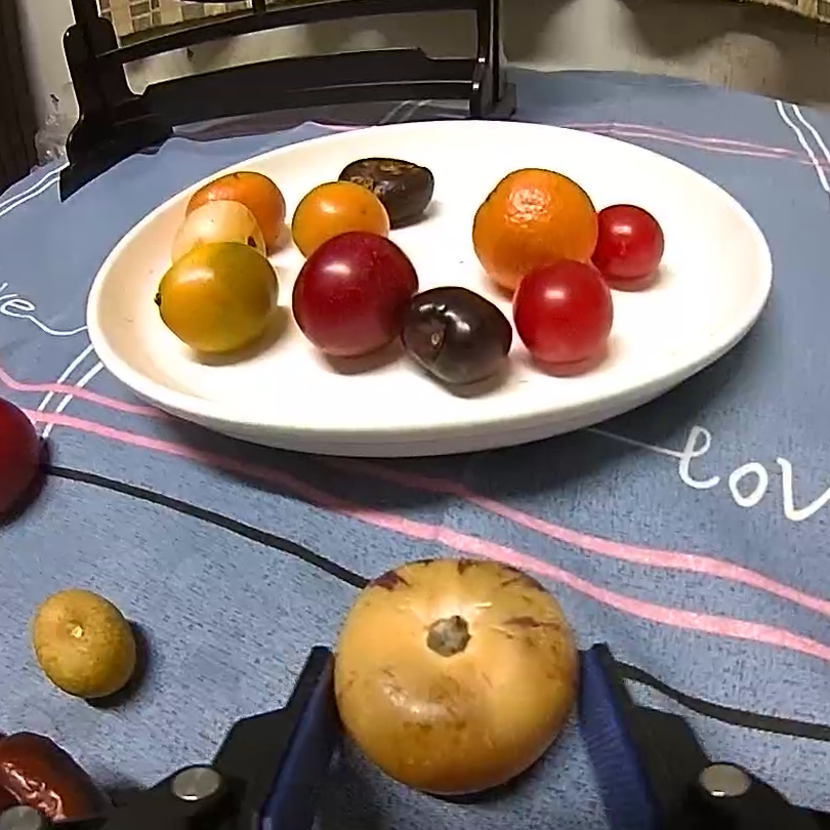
Operator: Which item is narrower across in real life, the brownish-yellow fruit at x=457, y=663 or the red tomato at x=565, y=302?
Robot: The red tomato.
Operator: With respect to the picture, does the brownish-yellow fruit at x=457, y=663 head down or up to reach the white plate at x=525, y=404?
Robot: Up.
Operator: Does the red tomato at x=565, y=302 need to be pushed right or left to be horizontally centred in the photo?
Robot: Left.
Operator: The white plate at x=525, y=404 needs to end up where the red tomato at x=565, y=302 is; how far left/right, up/down and forward/back should it go by the camera's axes?
Robot: Right: 1.6 cm, up: 3.6 cm, forward: 3.7 cm.
Operator: Quick one: is the brownish-yellow fruit at x=457, y=663 closer to the lens than the red tomato at x=565, y=302, or farther?
Robot: Closer.
